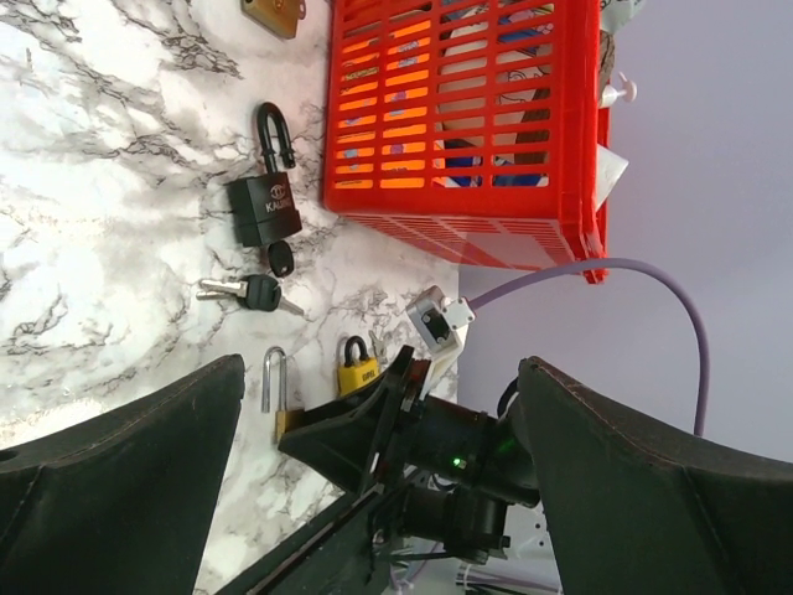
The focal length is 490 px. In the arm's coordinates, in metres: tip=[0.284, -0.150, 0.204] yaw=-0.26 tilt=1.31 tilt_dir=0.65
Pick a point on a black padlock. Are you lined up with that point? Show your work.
Black padlock: at (263, 203)
Where the gripper would land, going straight down: (12, 343)
Error right in the image ~ 0.145 m
Error up in the image ~ 0.089 m
Image right, in the arm's axes = (cos(yaw), sin(yaw)) = (cos(-0.26), sin(-0.26)) = (0.966, -0.257)
Image up, in the arm's axes = (-sin(yaw), cos(yaw)) = (0.257, 0.966)
Move = error right * image right + error up * image up = 0.145 * (0.966, -0.257) + 0.089 * (0.257, 0.966) = (0.163, 0.049) m
New position = tip + move = (0.284, -0.150) + (0.163, 0.049) = (0.447, -0.101) m
Distance to move = sqrt(0.163**2 + 0.049**2) = 0.170 m
Lined up (within 0.02 m)? 0.170 >= 0.02, so no
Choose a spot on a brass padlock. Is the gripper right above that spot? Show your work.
Brass padlock: at (285, 19)
Where the gripper would land, going straight down: (12, 343)
Error right in the image ~ 0.178 m
Error up in the image ~ 0.241 m
Image right, in the arm's axes = (cos(yaw), sin(yaw)) = (cos(-0.26), sin(-0.26)) = (0.966, -0.257)
Image up, in the arm's axes = (-sin(yaw), cos(yaw)) = (0.257, 0.966)
Move = error right * image right + error up * image up = 0.178 * (0.966, -0.257) + 0.241 * (0.257, 0.966) = (0.234, 0.187) m
New position = tip + move = (0.284, -0.150) + (0.234, 0.187) = (0.518, 0.037) m
Distance to move = sqrt(0.234**2 + 0.187**2) = 0.300 m
Lined up (within 0.02 m)? 0.300 >= 0.02, so no
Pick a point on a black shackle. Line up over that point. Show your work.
Black shackle: at (268, 112)
Where the gripper would land, going straight down: (12, 343)
Error right in the image ~ 0.169 m
Error up in the image ~ 0.166 m
Image right, in the arm's axes = (cos(yaw), sin(yaw)) = (cos(-0.26), sin(-0.26)) = (0.966, -0.257)
Image up, in the arm's axes = (-sin(yaw), cos(yaw)) = (0.257, 0.966)
Move = error right * image right + error up * image up = 0.169 * (0.966, -0.257) + 0.166 * (0.257, 0.966) = (0.206, 0.117) m
New position = tip + move = (0.284, -0.150) + (0.206, 0.117) = (0.490, -0.033) m
Distance to move = sqrt(0.206**2 + 0.117**2) = 0.237 m
Already lined up (within 0.02 m)? 0.237 >= 0.02, so no
